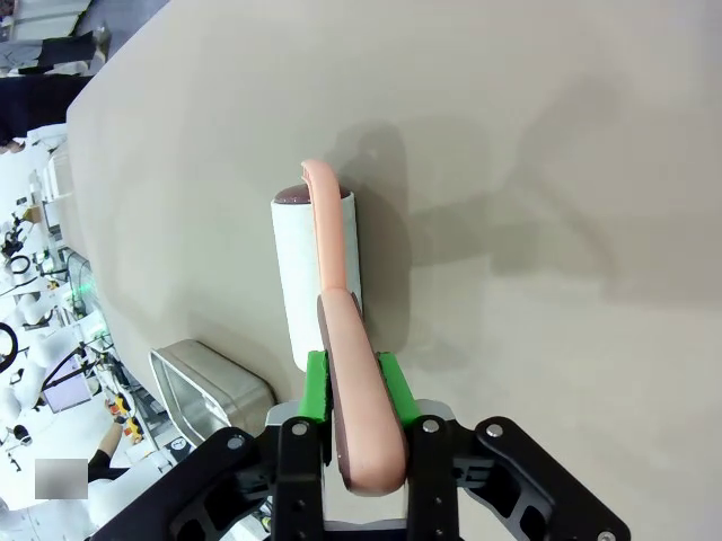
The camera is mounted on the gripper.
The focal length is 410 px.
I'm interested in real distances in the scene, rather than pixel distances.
Prompt: I'd like to know the distance between the point at (276,448) and the point at (399,168). A rough figure will do. Reply in plain English.
Response: About 151 mm.

Prompt: Camera distance of the point at (399,168)? A rough figure will do. Reply in plain English.
Response: It's 206 mm away.

Prompt: Need depth of the point at (583,423) from the camera. A rough figure will do. Reply in plain English.
Response: 180 mm or so.

Prompt: How much distance lies between the point at (71,18) and the point at (207,389), point to point? A rough figure will do. Reply in plain English.
Response: Around 3979 mm.

Prompt: How much distance separates the camera from the point at (71,18)? A rough figure will do. Reply in plain English.
Response: Its depth is about 2397 mm.

Prompt: Please give distance of the point at (370,15) from the point at (281,502). A rough figure will do. Reply in plain English.
Response: About 215 mm.

Prompt: Tell me how far into the scene the point at (276,448) sits, measured from the camera. A rough figure will do. Reply in plain English.
Response: Approximately 106 mm.

